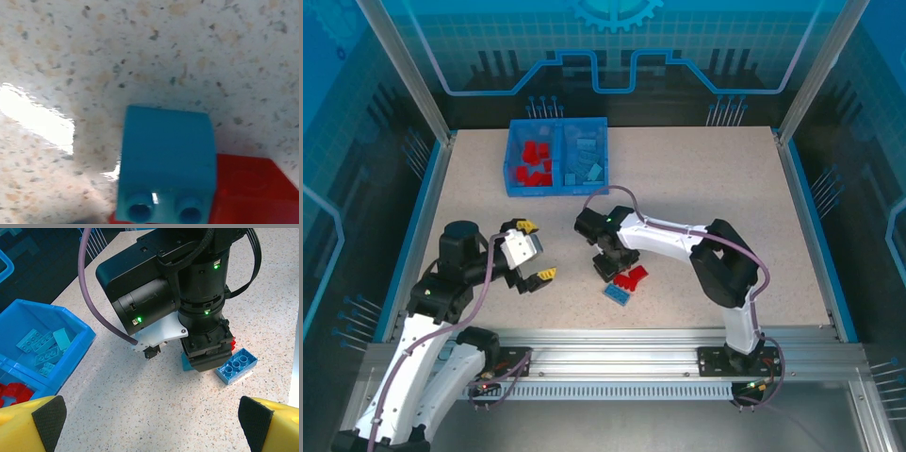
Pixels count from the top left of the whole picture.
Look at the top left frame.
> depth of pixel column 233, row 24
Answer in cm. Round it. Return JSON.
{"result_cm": 10}
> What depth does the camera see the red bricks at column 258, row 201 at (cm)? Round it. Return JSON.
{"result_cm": 8}
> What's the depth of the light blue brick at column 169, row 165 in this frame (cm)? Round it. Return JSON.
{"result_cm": 9}
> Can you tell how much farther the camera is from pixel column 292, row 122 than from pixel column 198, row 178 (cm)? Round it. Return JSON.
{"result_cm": 3}
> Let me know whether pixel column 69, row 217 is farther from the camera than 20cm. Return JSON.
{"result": false}
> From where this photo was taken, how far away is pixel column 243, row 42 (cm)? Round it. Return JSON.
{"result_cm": 10}
